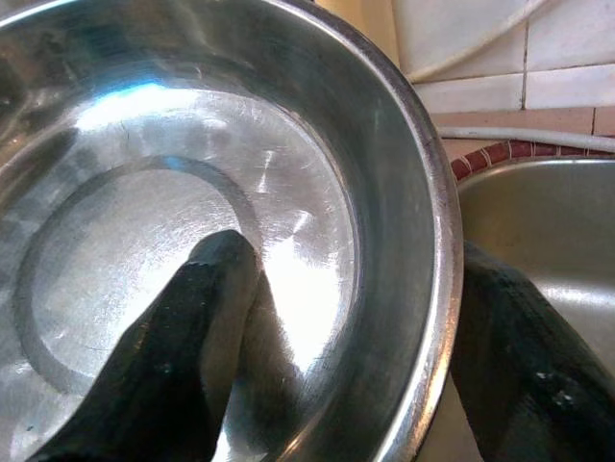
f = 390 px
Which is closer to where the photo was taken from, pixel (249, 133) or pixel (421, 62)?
Pixel (249, 133) sits closer.
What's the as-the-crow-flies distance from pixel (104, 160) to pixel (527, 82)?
I get 14.8 inches.
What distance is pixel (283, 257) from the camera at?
I'd estimate 4.4 inches.
